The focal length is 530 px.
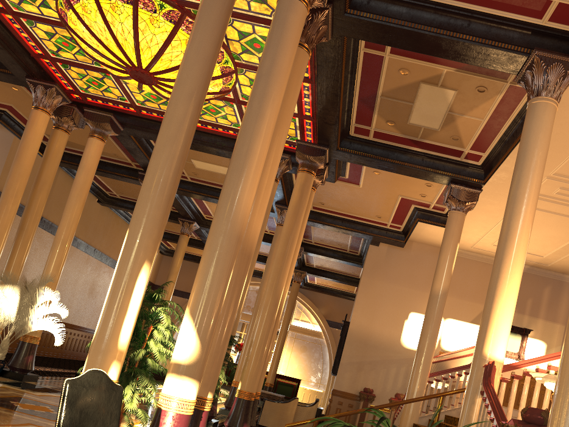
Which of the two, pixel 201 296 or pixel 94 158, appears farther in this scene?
pixel 94 158

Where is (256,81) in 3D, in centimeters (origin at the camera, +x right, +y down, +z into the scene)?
(-31, -138, 605)

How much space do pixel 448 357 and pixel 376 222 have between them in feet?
14.4

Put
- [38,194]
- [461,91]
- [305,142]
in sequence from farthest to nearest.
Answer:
[38,194] > [305,142] > [461,91]

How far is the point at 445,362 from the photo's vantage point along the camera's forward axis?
1329 cm

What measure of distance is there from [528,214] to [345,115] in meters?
4.54

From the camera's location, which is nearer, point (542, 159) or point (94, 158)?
point (542, 159)

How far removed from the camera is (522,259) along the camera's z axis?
6.03m

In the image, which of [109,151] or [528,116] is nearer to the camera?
[528,116]

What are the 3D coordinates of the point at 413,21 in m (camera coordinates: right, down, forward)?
(1.59, -2.36, 7.05)

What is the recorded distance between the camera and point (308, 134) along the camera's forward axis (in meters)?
11.2

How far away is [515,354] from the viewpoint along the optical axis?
48.3 feet

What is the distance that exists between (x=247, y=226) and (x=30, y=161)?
6.96 m

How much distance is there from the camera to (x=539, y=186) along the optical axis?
6327 millimetres

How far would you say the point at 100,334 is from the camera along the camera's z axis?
207 inches

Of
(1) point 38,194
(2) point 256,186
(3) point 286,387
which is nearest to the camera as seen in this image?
(2) point 256,186

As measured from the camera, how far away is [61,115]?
12379 millimetres

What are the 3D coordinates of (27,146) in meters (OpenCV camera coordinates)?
(-5.14, -1.27, 11.42)

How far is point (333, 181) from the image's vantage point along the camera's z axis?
12.4 meters

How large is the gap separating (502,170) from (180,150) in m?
7.16

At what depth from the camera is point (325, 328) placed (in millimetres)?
26336

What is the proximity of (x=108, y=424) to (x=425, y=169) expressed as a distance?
27.1 feet

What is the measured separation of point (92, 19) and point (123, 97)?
325 cm
